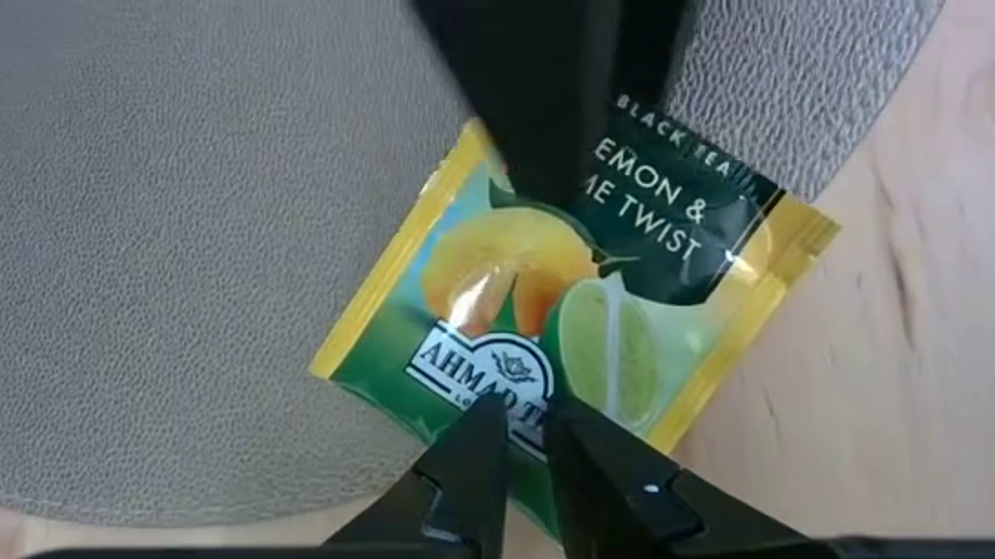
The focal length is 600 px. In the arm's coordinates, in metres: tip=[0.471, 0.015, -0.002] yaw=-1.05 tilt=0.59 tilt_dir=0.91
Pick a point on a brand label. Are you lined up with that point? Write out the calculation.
Brand label: at (487, 372)
Spot straight below the gripper: (541, 426)
Error right in the picture ≈ -0.008 m
Error up in the picture ≈ 0.009 m
Picture right, in the arm's axes = (cos(yaw), sin(yaw)) = (cos(-1.05), sin(-1.05)) = (0.498, -0.867)
Picture up, in the arm's axes = (-sin(yaw), cos(yaw)) = (0.867, 0.498)
Move = error right × picture right + error up × picture up = -0.008 × (0.498, -0.867) + 0.009 × (0.867, 0.498) = (0.004, 0.011) m
New position = tip + move = (0.471, 0.015) + (0.004, 0.011) = (0.475, 0.026) m
Distance to move = √(0.004² + 0.011²) = 0.012 m
Lined up (within 0.02 m)? 0.012 < 0.02, so yes
